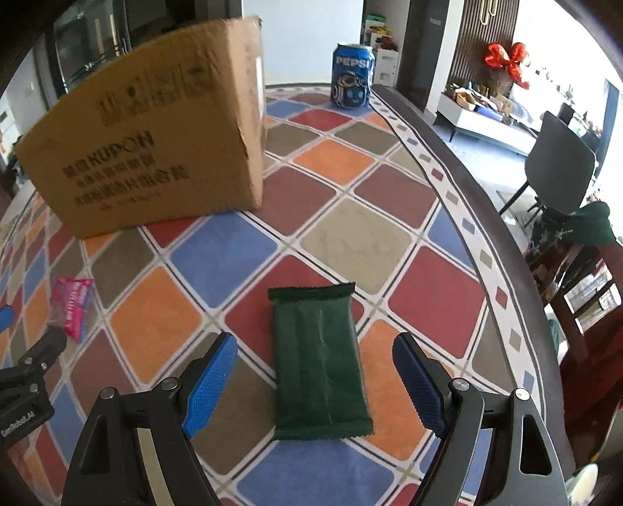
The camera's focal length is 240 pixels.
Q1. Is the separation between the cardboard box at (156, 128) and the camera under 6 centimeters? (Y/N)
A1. N

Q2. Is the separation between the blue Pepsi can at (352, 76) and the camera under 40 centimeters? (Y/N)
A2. Y

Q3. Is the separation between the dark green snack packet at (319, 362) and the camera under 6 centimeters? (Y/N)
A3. N

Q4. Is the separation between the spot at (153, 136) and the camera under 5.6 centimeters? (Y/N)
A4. N

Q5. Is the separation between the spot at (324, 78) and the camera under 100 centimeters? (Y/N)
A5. Y

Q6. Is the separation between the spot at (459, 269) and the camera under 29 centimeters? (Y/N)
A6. Y

